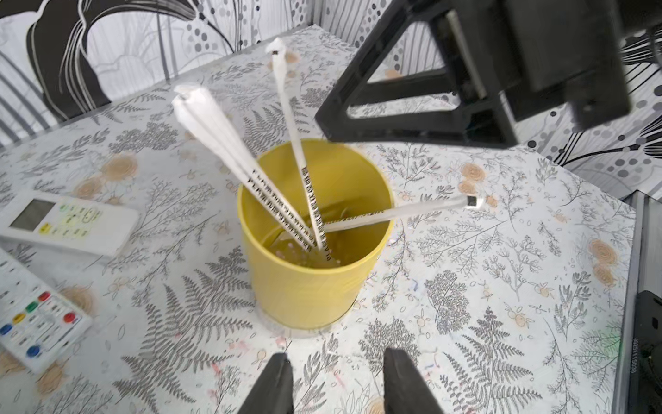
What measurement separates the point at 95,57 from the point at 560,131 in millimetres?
775

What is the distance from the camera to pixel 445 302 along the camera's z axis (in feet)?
1.203

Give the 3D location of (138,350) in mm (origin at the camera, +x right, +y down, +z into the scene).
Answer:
(-175, 122, 296)

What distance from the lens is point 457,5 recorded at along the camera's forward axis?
89 mm

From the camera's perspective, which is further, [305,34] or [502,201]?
[305,34]

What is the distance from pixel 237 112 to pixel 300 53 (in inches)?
8.42

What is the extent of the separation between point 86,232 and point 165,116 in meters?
0.203

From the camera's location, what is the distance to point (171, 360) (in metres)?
0.296

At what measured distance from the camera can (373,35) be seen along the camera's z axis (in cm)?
11.4

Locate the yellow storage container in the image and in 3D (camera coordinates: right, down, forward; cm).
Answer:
(308, 286), at (-1.5, 4.9, 21.3)

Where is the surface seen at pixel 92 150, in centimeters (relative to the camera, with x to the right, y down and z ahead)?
(-31.4, -7.1, 41.3)

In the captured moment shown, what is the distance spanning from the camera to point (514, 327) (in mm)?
363

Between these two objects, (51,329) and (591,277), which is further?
(591,277)

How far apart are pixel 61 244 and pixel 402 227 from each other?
38.0 centimetres

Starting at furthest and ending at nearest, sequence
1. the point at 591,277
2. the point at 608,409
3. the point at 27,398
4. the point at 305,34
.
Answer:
1. the point at 305,34
2. the point at 591,277
3. the point at 608,409
4. the point at 27,398

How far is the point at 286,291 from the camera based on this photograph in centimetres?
22.7

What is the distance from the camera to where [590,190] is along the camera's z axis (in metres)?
0.519

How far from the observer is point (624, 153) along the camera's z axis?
0.523m
